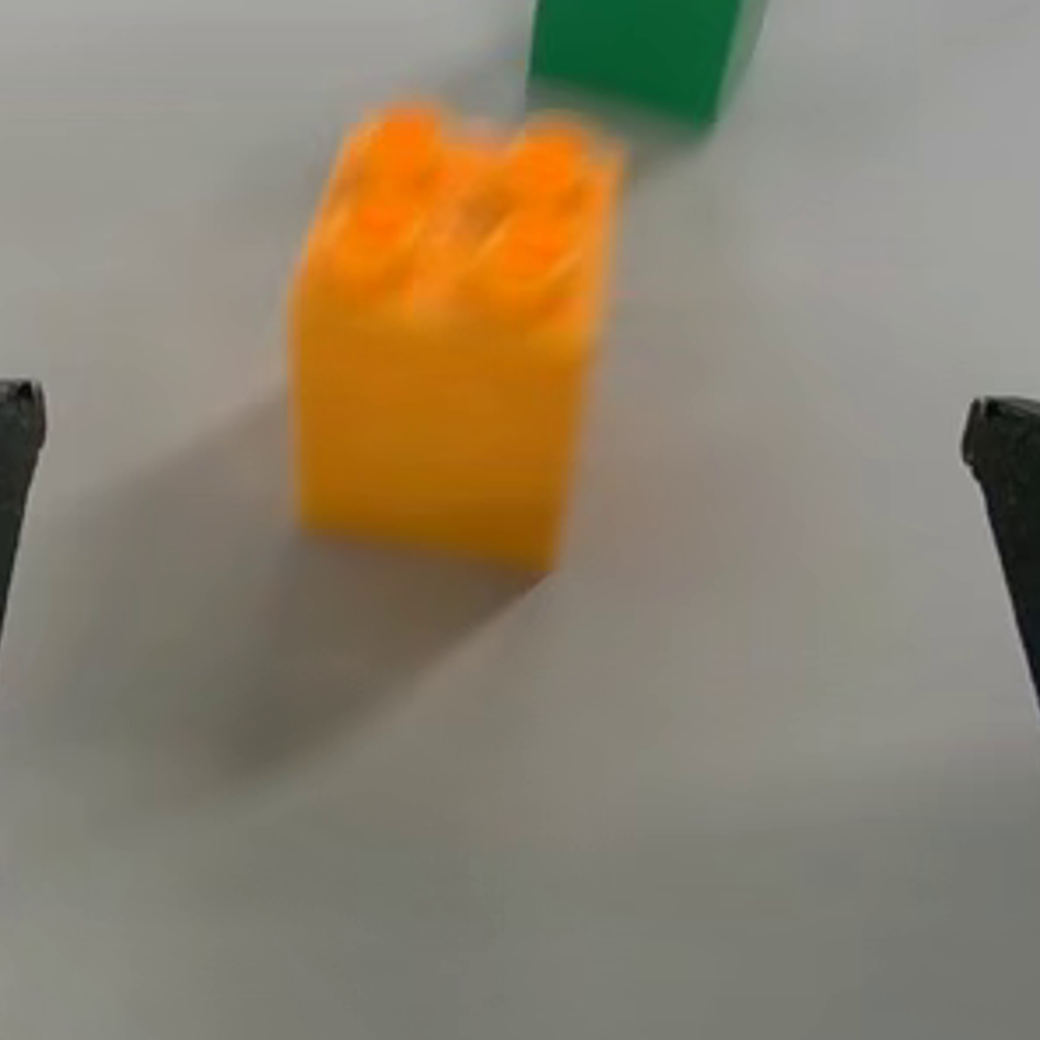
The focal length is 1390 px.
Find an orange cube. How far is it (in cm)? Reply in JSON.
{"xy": [449, 302], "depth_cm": 14.9}
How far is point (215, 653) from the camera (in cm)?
15.6
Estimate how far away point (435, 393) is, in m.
0.154
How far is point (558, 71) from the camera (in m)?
0.237
